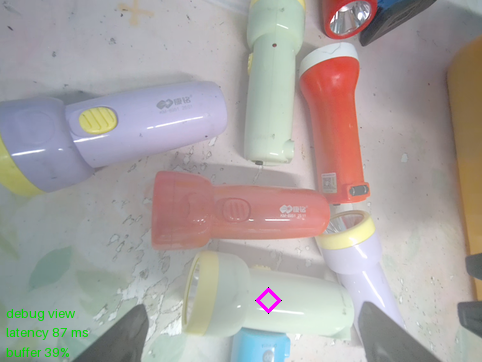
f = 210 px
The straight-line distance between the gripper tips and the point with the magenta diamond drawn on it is 4.6 cm.
